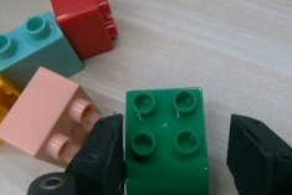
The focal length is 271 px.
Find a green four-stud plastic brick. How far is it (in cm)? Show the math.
Position in the image: (168, 149)
Opposite edges: (126, 153), (207, 149)
Apparent size = √((207 − 126)² + (153 − 149)²) = 81 px
True size ≈ 2.6 cm
Distance from the camera = focal length × true size ÷ apparent size = 271 × 2.6 ÷ 81 = 8.7 cm
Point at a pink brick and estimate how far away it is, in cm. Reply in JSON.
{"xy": [45, 120], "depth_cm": 9.9}
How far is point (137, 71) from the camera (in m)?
0.139
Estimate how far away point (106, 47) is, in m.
0.140
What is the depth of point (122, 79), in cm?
13.8
